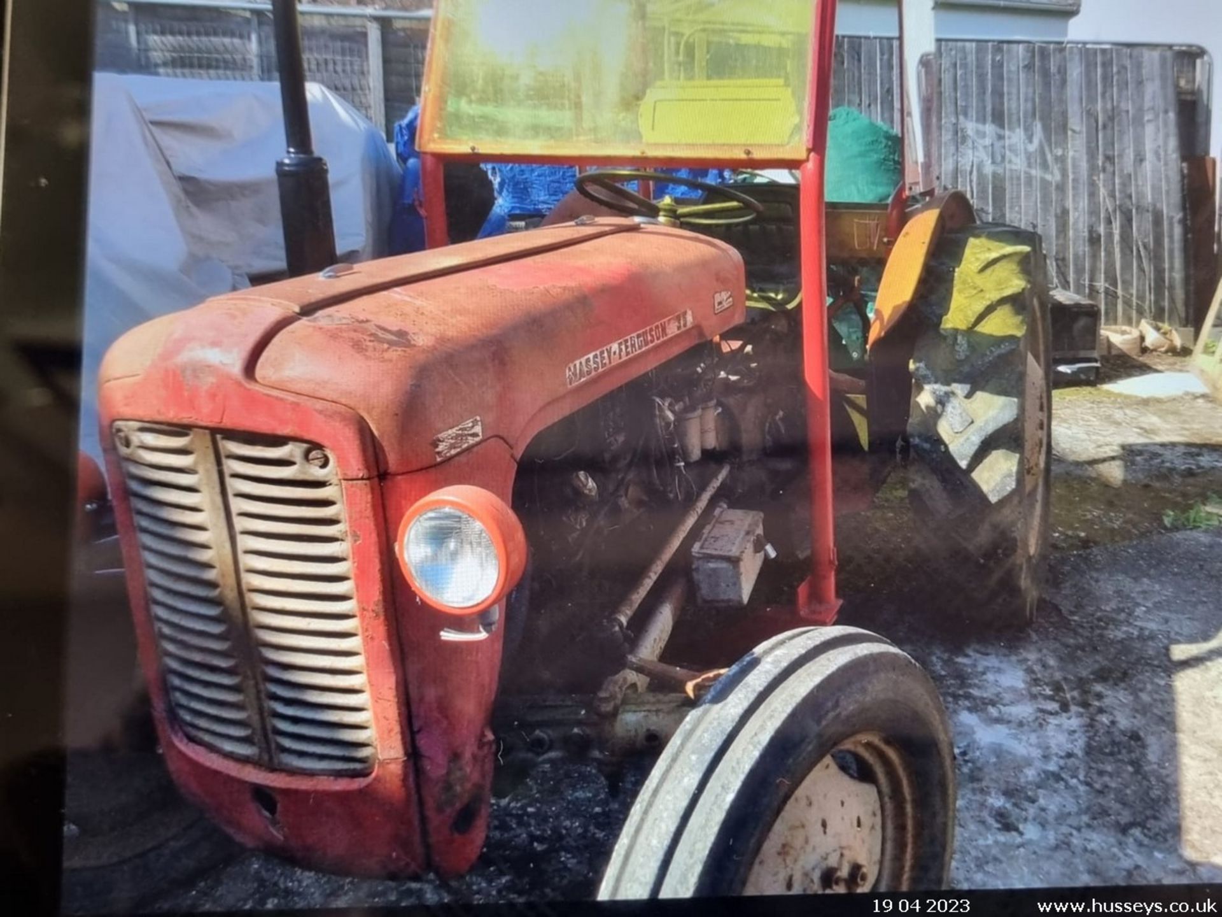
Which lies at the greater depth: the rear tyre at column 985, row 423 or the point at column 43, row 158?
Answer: rear tyre at column 985, row 423
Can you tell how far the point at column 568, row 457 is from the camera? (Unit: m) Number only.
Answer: 3.05
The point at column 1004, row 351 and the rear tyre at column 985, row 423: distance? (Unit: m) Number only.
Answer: 0.21
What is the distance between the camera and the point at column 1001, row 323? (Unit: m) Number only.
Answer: 3.90
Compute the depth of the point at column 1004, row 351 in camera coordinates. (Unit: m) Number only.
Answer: 3.87
